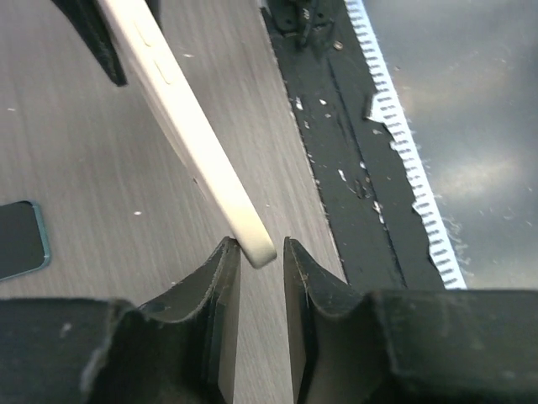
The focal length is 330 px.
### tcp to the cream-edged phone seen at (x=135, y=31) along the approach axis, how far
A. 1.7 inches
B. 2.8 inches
A

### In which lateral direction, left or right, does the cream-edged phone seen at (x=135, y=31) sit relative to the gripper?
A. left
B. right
A

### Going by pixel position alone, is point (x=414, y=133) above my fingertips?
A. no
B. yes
B

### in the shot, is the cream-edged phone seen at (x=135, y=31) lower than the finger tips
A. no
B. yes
A

